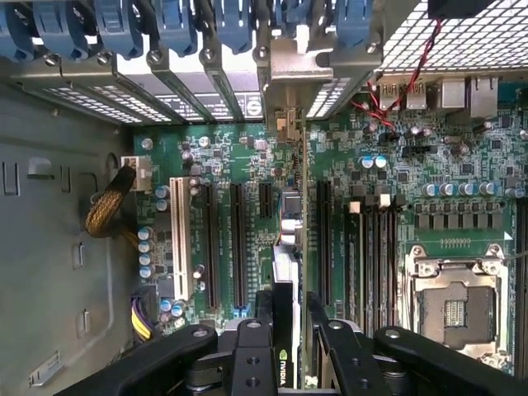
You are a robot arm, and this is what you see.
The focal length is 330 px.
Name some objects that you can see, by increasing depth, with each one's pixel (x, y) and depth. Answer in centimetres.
blue plastic clip: [352, 20], 10.6 cm
blue plastic clip: [118, 25], 10.7 cm
blue plastic clip: [176, 30], 10.8 cm
blue plastic clip: [60, 30], 10.8 cm
blue plastic clip: [234, 30], 10.9 cm
red wire: [381, 115], 18.4 cm
white PCI slot: [179, 186], 22.2 cm
black RAM slot: [323, 202], 22.4 cm
black RAM slot: [237, 190], 22.7 cm
black RAM slot: [266, 199], 22.8 cm
blue capacitor: [144, 259], 22.8 cm
blue capacitor: [161, 192], 22.8 cm
blue capacitor: [145, 272], 22.9 cm
black RAM slot: [210, 222], 23.1 cm
blue capacitor: [165, 304], 23.2 cm
blue capacitor: [176, 311], 23.2 cm
green motherboard: [415, 230], 23.3 cm

